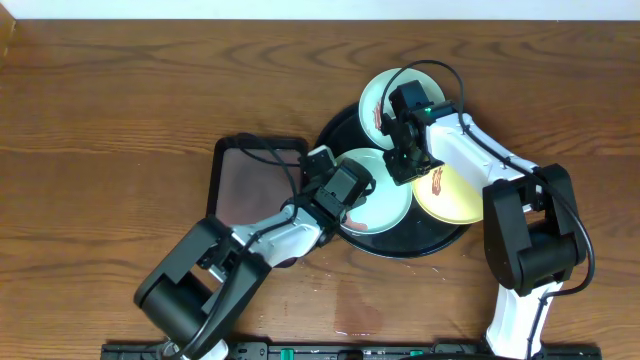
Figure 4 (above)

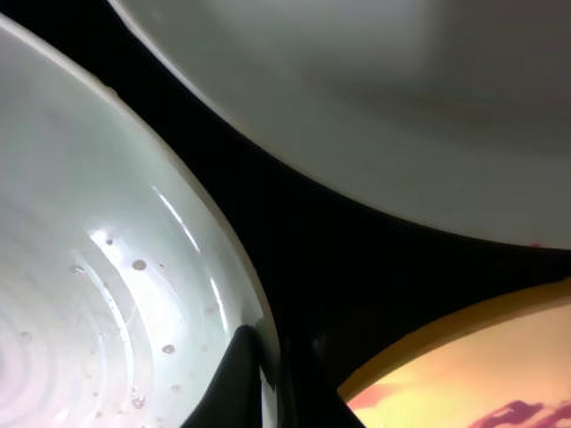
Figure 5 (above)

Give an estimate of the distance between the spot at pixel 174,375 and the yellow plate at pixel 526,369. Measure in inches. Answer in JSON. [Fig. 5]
{"estimate_in": 3.3}
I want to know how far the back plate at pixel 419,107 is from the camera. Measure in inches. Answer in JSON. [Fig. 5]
{"estimate_in": 3.0}
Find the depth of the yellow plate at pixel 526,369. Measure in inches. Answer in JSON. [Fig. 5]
{"estimate_in": 3.6}
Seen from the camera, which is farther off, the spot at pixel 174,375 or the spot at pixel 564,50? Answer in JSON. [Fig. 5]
{"estimate": "spot at pixel 174,375"}
